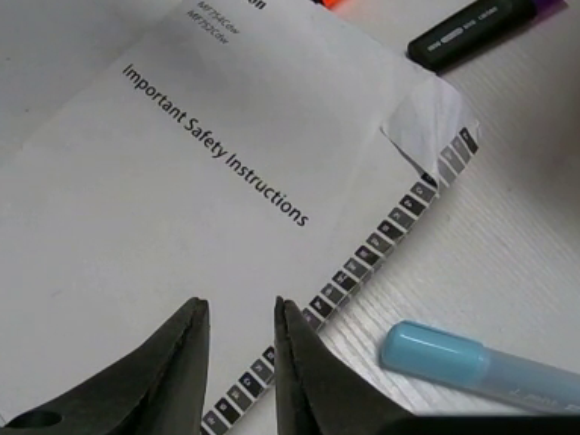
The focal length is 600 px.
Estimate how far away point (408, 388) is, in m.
0.279
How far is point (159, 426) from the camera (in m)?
0.090
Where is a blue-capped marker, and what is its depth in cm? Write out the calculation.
Location: (421, 352)
Opposite edges: (508, 402), (520, 358)
Size in pixels = √((520 − 508)² + (402 − 358)²) = 46 px
True size ≈ 2.1 cm
Depth = focal length × true size / size in pixels = 600 × 2.1 / 46 = 27.4 cm
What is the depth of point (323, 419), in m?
0.076
